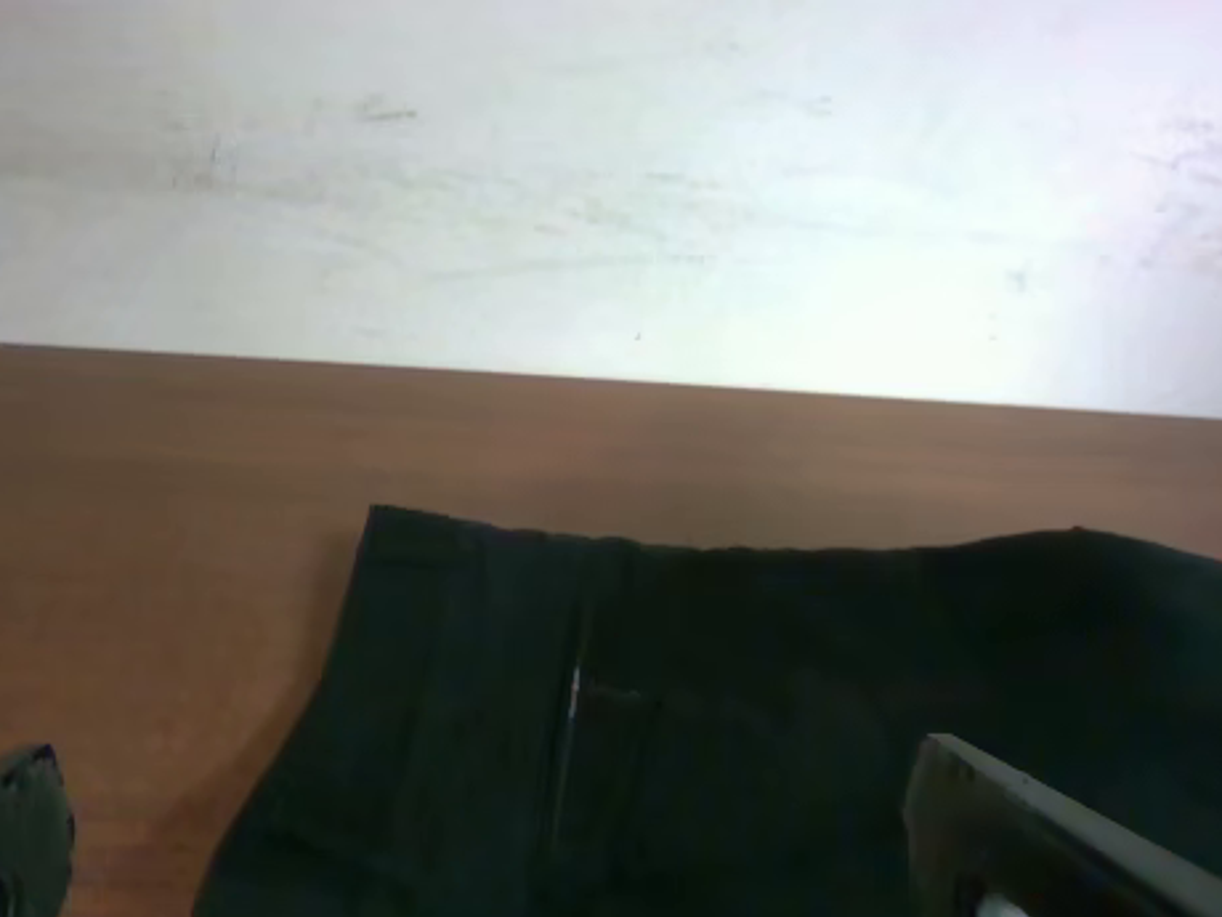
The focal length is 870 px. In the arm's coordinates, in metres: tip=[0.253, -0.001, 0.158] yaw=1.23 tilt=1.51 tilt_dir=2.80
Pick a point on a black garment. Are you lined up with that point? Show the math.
Black garment: at (466, 825)
Spot straight below the gripper: below the image
Error right in the image: about 0.006 m
Error up in the image: about 0.129 m
Image right, in the arm's axes = (cos(yaw), sin(yaw)) = (cos(1.23), sin(1.23)) = (0.334, 0.942)
Image up, in the arm's axes = (-sin(yaw), cos(yaw)) = (-0.942, 0.334)
Move = error right * image right + error up * image up = 0.006 * (0.334, 0.942) + 0.129 * (-0.942, 0.334) = (-0.120, 0.049) m
Target = tip + move = (0.253, -0.001) + (-0.120, 0.049) = (0.133, 0.048) m
Distance to move = sqrt((-0.120)^2 + 0.049^2) = 0.130 m
Lined up (within 0.02 m)? 0.130 >= 0.02, so no
